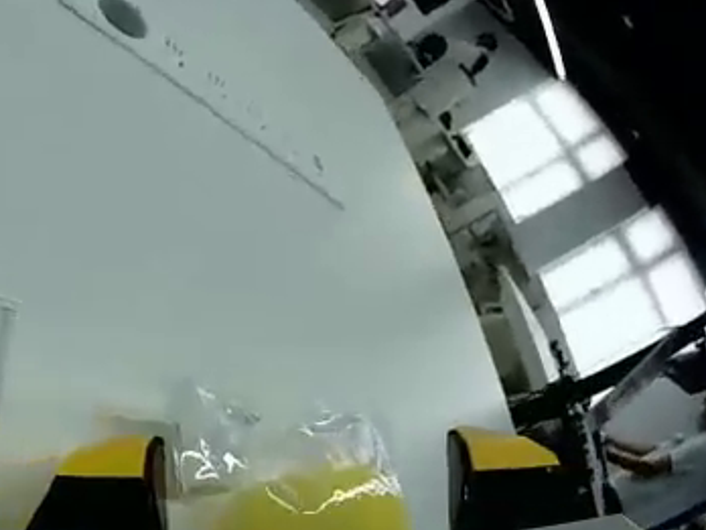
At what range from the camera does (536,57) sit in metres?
5.191

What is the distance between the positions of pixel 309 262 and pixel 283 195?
0.051m

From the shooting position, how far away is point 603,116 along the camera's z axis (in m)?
4.674

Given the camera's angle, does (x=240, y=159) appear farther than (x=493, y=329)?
No

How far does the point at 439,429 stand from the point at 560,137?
5548mm

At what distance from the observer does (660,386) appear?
346.2 centimetres

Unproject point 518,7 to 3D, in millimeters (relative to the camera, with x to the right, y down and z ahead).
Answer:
(2471, -3591, 5012)

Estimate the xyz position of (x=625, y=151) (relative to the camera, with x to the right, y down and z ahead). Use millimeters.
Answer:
(3455, -1336, 4454)

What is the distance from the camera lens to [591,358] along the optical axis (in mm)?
4056

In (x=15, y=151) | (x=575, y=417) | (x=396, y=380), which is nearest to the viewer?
(x=15, y=151)

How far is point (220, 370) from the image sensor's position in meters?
0.168

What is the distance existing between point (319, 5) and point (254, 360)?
2530 millimetres

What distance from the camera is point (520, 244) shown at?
485.0cm

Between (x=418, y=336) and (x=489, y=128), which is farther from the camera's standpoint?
(x=489, y=128)

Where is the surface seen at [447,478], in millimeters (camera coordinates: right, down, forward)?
(81, 175, 319)

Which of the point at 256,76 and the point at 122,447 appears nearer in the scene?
the point at 122,447

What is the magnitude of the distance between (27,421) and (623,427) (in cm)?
476.3

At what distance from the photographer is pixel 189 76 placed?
0.822 feet

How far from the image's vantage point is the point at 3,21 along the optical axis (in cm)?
12.1

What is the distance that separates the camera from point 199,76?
0.263 m

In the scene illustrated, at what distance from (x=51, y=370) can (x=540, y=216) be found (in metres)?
5.318

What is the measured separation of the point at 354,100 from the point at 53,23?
0.576 metres

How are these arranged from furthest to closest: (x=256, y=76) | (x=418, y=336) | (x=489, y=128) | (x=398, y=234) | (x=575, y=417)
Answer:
(x=489, y=128) > (x=575, y=417) > (x=398, y=234) > (x=418, y=336) > (x=256, y=76)
